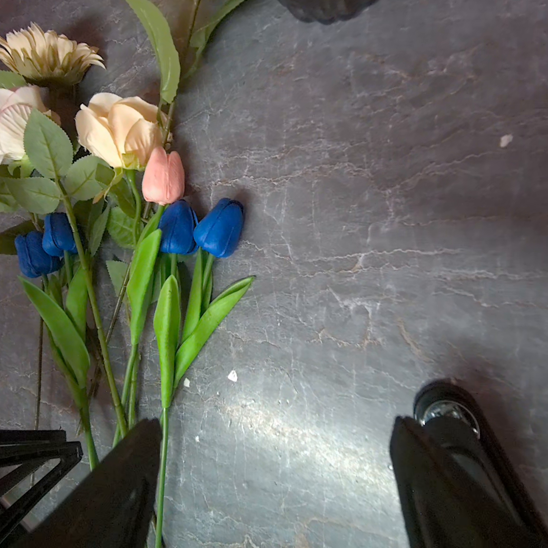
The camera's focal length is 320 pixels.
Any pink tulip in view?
yes
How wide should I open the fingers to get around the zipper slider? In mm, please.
not in this picture
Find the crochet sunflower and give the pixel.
no crochet sunflower in view
